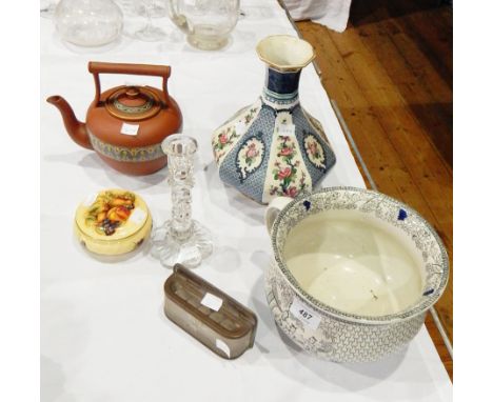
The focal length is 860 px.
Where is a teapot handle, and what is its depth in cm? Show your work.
Location: (130, 71)
Edges: (90, 72), (169, 76)
Size in pixels = √((169 − 90)² + (76 − 72)²) = 79 px
Physical size ≈ 11.7 cm
Distance = focal length × physical size / size in pixels = 860 × 11.7 / 79 = 127.4 cm
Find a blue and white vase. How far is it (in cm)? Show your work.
Location: (275, 132)
Edges: (262, 203), (290, 37)
Size in pixels = √((290 − 262)² + (203 − 37)²) = 168 px
Physical size ≈ 24.9 cm
Distance = focal length × physical size / size in pixels = 860 × 24.9 / 168 = 127.5 cm
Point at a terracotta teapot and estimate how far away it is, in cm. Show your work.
Location: (125, 120)
Edges: (46, 100), (179, 131)
Size in pixels = √((179 − 46)² + (131 − 100)²) = 137 px
Physical size ≈ 20.5 cm
Distance = focal length × physical size / size in pixels = 860 × 20.5 / 137 = 128.7 cm
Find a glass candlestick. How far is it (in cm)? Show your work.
Location: (181, 222)
Edges: (179, 134), (182, 264)
Size in pixels = √((182 − 179)² + (264 − 134)²) = 130 px
Physical size ≈ 19.1 cm
Distance = focal length × physical size / size in pixels = 860 × 19.1 / 130 = 126.4 cm
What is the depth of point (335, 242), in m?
1.245
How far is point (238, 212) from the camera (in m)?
1.353
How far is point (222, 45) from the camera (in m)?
1.699
